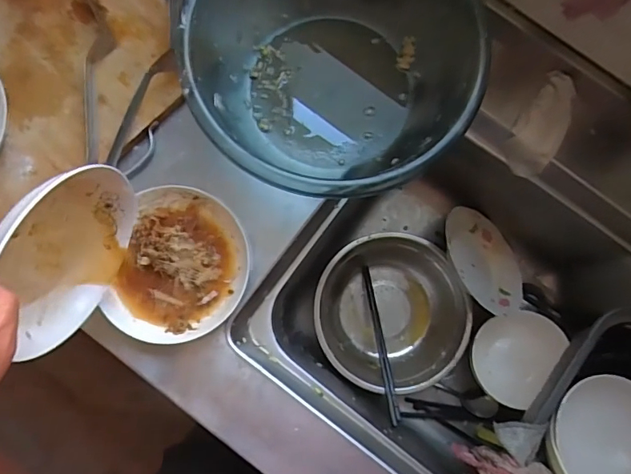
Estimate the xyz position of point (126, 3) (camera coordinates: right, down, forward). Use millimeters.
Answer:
(-228, -281, 565)

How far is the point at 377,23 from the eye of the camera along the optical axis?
0.596 metres

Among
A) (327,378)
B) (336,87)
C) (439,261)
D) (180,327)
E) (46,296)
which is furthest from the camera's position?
(439,261)

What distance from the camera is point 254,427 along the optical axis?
1.719 ft

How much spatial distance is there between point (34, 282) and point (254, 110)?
0.993 feet

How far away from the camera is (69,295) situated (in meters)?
0.448

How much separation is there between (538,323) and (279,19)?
22.81 inches

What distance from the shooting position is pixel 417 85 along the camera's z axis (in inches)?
22.32

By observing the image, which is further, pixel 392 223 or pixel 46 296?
pixel 392 223

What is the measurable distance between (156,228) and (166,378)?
0.561 feet

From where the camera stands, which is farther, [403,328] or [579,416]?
[403,328]

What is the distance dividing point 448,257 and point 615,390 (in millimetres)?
263

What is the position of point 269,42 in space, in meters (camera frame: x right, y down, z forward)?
(-0.058, -0.244, 0.588)

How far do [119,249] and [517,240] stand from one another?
60.7 cm

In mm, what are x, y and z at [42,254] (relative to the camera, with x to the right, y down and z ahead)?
(-230, 14, 394)

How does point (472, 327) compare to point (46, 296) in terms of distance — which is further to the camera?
point (472, 327)

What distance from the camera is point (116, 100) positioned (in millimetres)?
556

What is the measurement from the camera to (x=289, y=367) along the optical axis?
0.560 metres

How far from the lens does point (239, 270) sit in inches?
20.93

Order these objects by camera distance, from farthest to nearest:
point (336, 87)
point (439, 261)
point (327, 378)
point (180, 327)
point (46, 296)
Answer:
point (439, 261), point (327, 378), point (336, 87), point (180, 327), point (46, 296)

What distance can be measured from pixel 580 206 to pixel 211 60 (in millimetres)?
509

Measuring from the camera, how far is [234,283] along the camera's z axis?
53.1 cm

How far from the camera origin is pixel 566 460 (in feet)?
1.882
